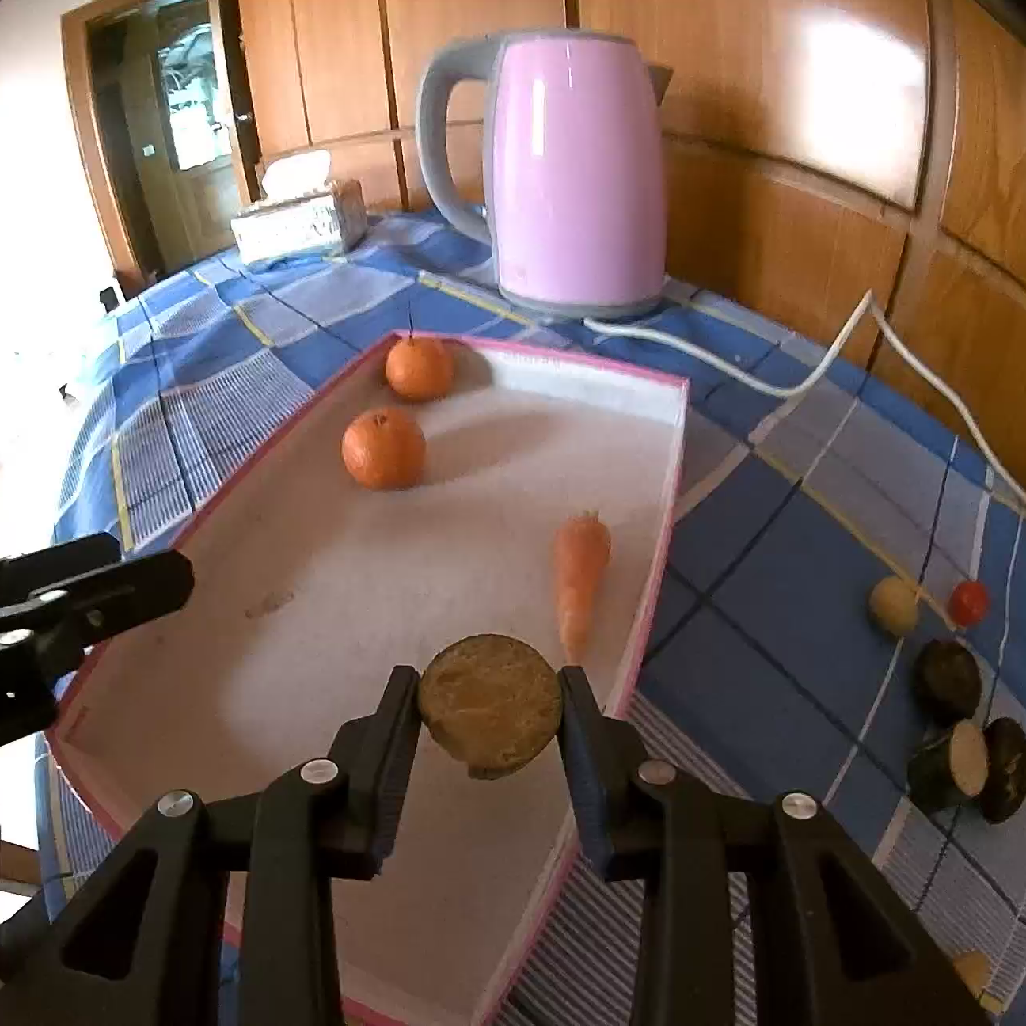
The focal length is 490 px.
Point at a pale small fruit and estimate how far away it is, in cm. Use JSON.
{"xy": [894, 605], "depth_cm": 16.6}
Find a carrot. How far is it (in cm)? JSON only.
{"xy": [581, 579], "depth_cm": 17.7}
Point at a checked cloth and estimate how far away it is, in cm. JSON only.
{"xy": [775, 520], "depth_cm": 21.6}
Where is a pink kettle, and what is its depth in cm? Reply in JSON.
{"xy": [577, 172], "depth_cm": 26.2}
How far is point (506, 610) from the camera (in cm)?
18.8
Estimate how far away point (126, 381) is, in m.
0.371
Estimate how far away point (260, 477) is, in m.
0.224
